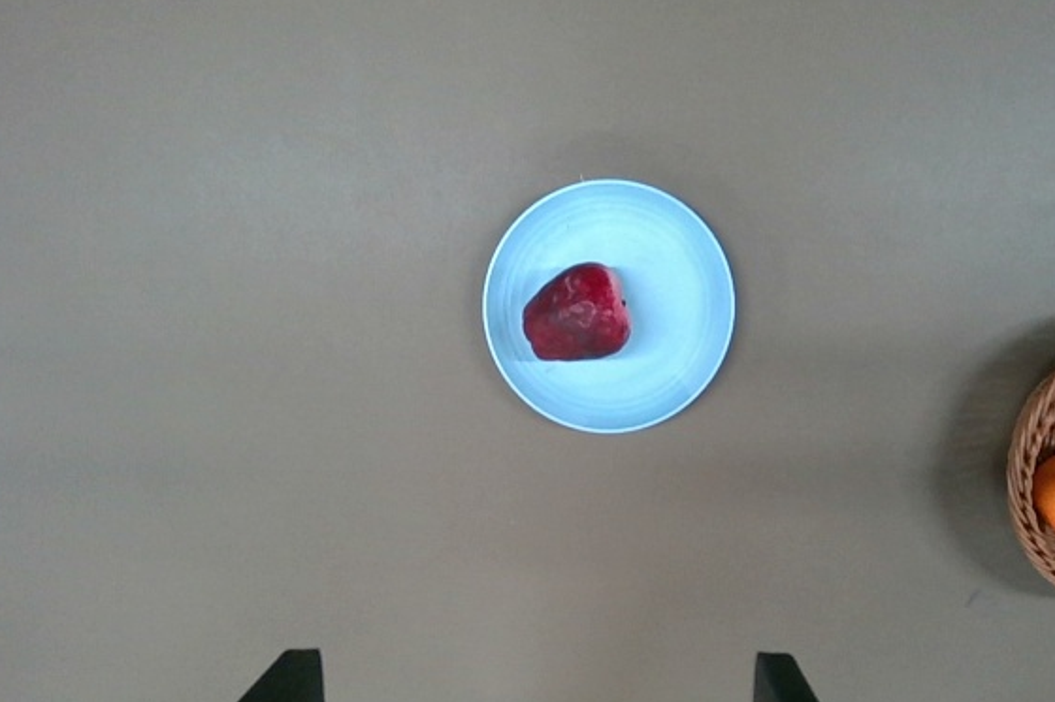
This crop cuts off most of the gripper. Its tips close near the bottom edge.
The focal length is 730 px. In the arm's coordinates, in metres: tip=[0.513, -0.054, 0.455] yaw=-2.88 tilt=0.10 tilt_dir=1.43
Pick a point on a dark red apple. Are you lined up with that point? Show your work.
Dark red apple: pixel (575, 319)
Going straight down, the gripper lands at: (593, 397)
Error right in the picture ~ -0.010 m
Error up in the picture ~ 0.067 m
Picture right, in the arm's axes = (cos(yaw), sin(yaw)) = (cos(-2.88), sin(-2.88)) = (-0.966, -0.259)
Picture up, in the arm's axes = (-sin(yaw), cos(yaw)) = (0.259, -0.966)
Move = error right * picture right + error up * picture up = -0.010 * (-0.966, -0.259) + 0.067 * (0.259, -0.966) = (0.027, -0.062) m
Target = tip + move = (0.513, -0.054) + (0.027, -0.062) = (0.540, -0.116) m
Length of the move = sqrt(0.027**2 + (-0.062)**2) = 0.068 m
Lined up (within 0.02 m)? 0.068 >= 0.02, so no
